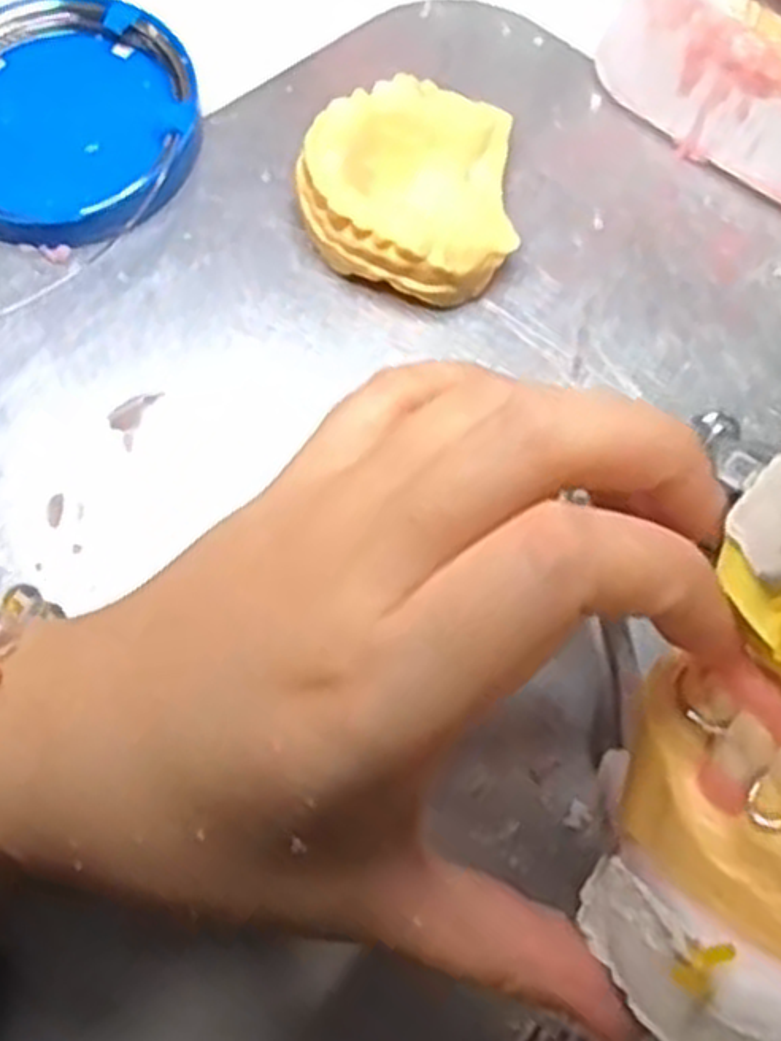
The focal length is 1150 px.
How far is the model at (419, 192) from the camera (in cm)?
30.7
